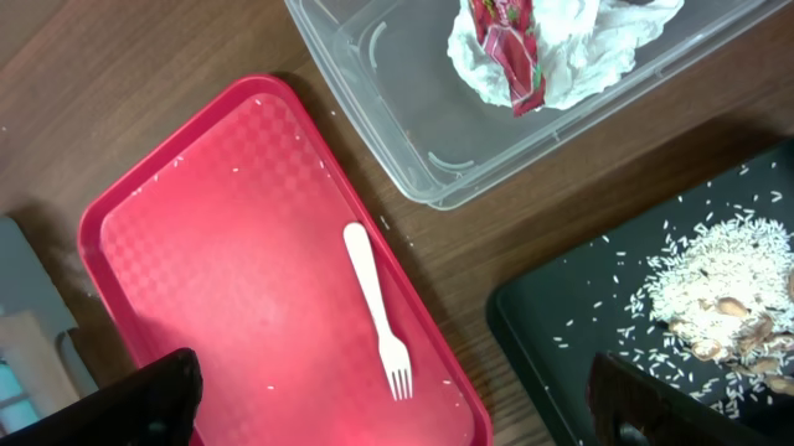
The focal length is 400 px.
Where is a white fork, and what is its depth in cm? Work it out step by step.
Pixel: (377, 302)
Opposite edges: (351, 224), (408, 398)
Apparent size = sqrt((408 - 351)**2 + (398 - 224)**2) = 183 px
True size ~ 16.5 cm
Depth = focal length * true size / apparent size = 400 * 16.5 / 183 = 36.1 cm
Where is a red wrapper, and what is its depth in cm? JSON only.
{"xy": [505, 37], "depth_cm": 29.4}
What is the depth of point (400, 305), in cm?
36.0
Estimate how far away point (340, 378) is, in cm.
37.6
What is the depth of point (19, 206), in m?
0.469
